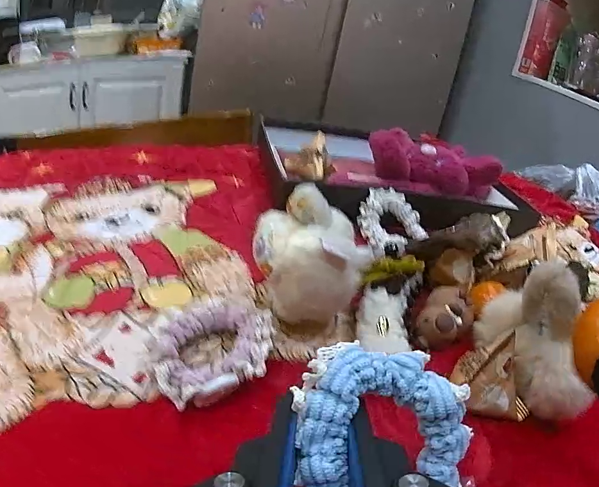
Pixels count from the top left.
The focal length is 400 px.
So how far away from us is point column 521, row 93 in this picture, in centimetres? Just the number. 103.1
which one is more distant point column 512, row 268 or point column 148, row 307 point column 512, row 268
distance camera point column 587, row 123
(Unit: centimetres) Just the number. 80.8
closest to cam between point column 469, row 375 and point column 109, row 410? point column 109, row 410
